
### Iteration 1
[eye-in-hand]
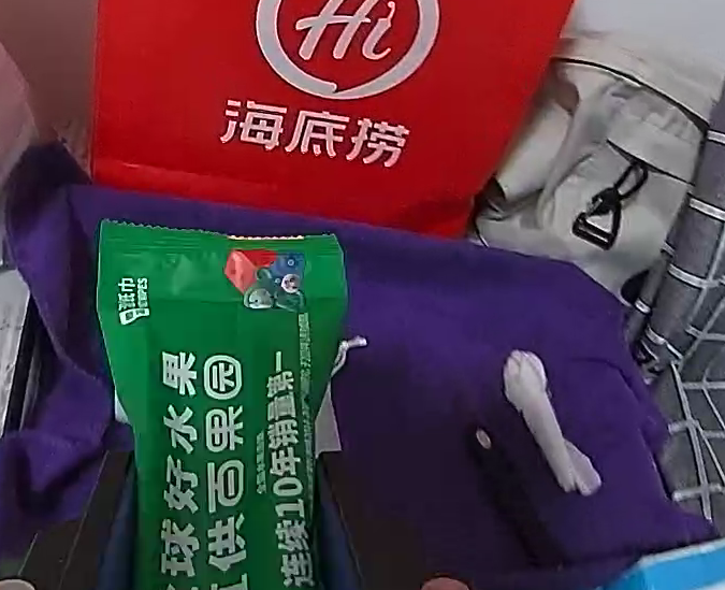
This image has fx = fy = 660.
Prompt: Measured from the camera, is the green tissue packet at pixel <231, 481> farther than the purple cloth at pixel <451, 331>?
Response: no

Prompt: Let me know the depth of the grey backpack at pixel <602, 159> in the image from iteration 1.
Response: approximately 0.40 m

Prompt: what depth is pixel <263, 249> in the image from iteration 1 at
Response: approximately 0.14 m


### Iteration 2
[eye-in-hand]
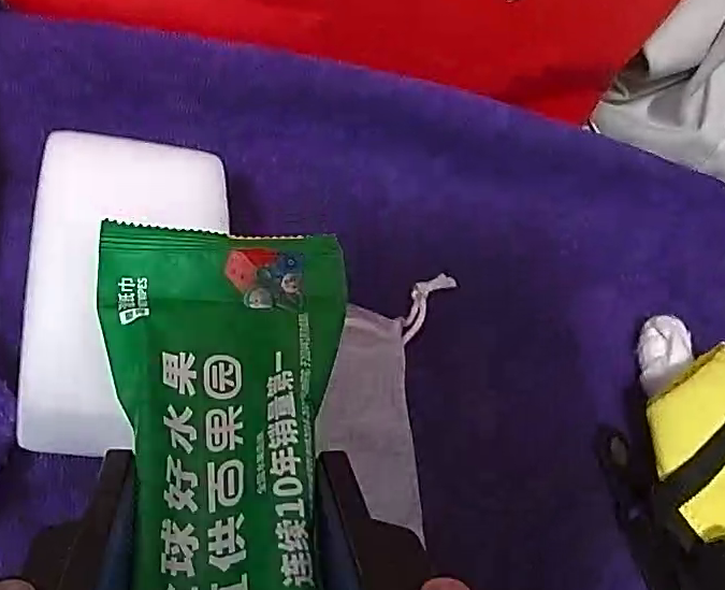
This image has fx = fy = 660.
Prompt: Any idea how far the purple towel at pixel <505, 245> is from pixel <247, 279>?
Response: approximately 0.13 m

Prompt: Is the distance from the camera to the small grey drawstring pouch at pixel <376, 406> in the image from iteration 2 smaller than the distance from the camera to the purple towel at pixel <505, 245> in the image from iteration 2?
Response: yes

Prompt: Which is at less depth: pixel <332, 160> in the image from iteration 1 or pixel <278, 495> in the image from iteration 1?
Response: pixel <278, 495> in the image from iteration 1


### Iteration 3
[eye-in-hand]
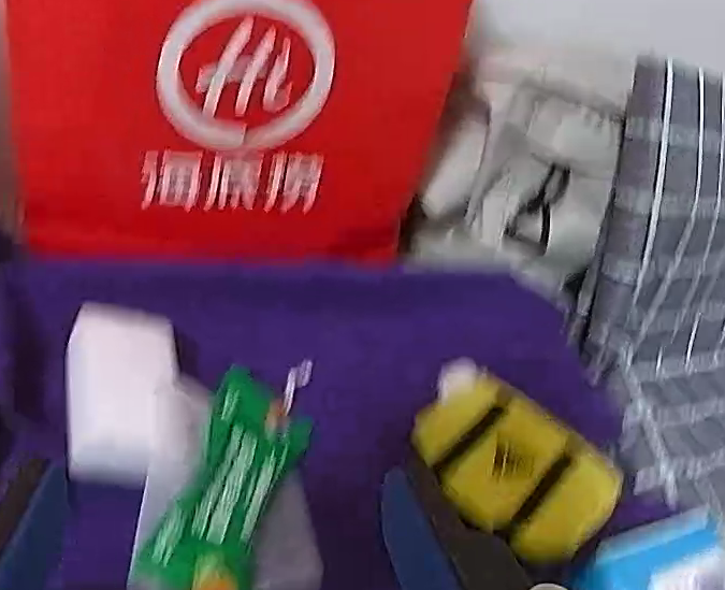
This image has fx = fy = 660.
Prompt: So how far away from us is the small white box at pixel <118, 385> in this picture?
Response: approximately 0.29 m

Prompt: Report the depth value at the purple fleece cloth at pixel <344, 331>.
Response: approximately 0.40 m

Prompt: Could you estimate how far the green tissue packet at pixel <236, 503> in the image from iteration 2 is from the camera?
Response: approximately 0.11 m

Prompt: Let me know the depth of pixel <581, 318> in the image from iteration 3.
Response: approximately 0.43 m

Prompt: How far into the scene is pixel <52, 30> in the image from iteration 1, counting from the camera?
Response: approximately 0.35 m

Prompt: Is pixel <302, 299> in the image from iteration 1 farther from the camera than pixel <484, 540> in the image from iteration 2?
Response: no

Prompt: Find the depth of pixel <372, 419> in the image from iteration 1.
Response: approximately 0.34 m

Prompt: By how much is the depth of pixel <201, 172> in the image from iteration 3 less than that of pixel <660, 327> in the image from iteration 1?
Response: 0.06 m

